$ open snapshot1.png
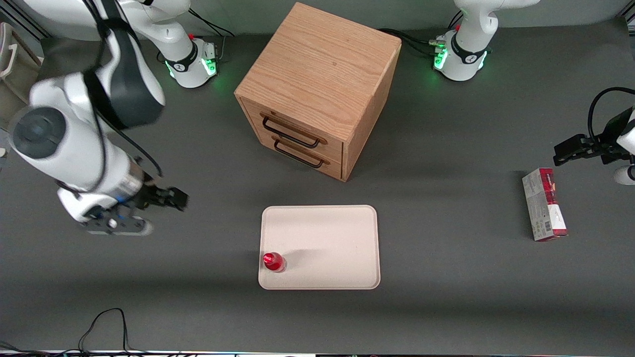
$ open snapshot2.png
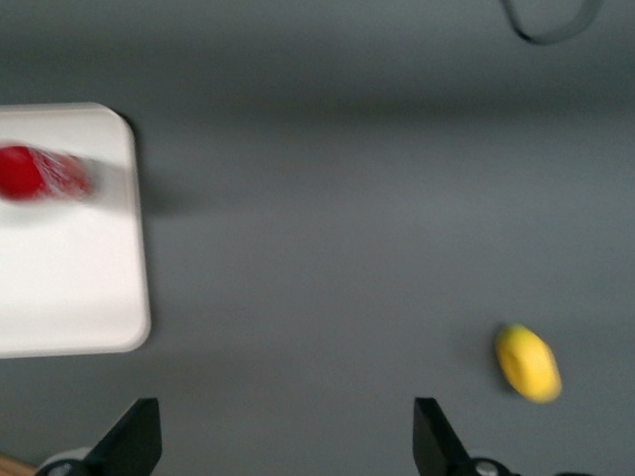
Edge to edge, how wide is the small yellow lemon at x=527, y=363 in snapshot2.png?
58 mm.
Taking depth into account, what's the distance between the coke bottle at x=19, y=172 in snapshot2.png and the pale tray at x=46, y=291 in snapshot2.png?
173 mm.
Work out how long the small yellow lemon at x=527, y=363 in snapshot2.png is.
88 mm.
